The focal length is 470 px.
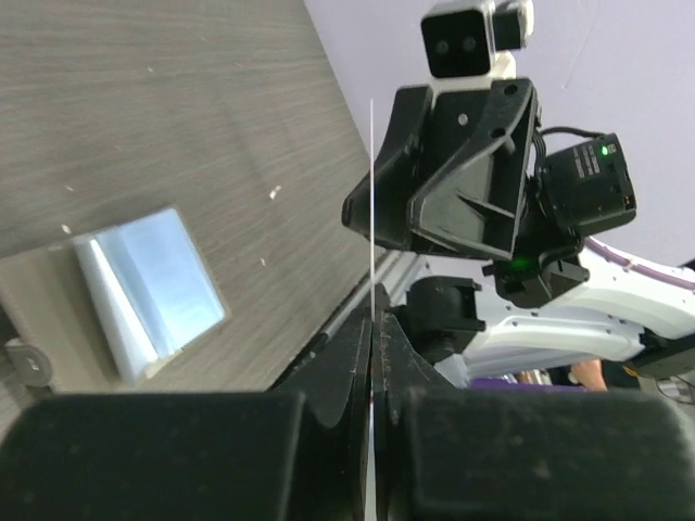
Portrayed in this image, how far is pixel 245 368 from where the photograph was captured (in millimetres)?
413

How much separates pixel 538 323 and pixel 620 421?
19.68 inches

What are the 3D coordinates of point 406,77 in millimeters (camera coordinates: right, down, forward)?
(93, -284, 722)

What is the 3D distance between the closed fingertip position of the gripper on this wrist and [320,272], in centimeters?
40.5

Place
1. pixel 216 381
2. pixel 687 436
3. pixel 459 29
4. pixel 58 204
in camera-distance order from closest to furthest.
pixel 687 436
pixel 459 29
pixel 58 204
pixel 216 381

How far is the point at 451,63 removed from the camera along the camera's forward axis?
293mm

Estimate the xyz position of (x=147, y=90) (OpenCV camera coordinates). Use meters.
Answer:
(-0.166, -0.142, 0.401)

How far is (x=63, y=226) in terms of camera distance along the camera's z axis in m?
0.311

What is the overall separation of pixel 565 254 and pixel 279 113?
37.1 centimetres

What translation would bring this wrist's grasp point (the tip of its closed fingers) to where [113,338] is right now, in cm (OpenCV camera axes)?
(-14.2, 2.7, 13.2)

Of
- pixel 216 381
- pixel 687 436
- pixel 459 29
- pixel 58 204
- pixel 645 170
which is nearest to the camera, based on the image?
pixel 687 436

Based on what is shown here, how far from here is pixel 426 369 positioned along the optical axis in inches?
3.69

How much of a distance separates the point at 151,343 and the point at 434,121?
0.239 metres

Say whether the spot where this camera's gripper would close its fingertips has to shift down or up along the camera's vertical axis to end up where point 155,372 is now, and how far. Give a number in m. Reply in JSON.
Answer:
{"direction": "down", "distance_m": 0.060}

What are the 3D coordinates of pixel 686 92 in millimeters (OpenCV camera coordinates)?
(453, -224, 592)

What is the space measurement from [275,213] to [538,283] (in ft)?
0.918

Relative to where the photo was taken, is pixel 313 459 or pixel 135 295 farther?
pixel 135 295

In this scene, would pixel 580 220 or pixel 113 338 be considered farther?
pixel 580 220

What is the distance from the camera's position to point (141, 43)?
1.348 ft

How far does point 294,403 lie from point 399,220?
218 millimetres

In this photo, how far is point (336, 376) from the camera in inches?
3.58

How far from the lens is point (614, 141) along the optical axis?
30.2 cm

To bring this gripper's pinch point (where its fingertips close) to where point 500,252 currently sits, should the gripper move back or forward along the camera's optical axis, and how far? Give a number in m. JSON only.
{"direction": "forward", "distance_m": 0.090}

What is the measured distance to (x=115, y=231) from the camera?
324 millimetres

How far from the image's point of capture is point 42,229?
11.77 inches

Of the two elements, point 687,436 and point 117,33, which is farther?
point 117,33
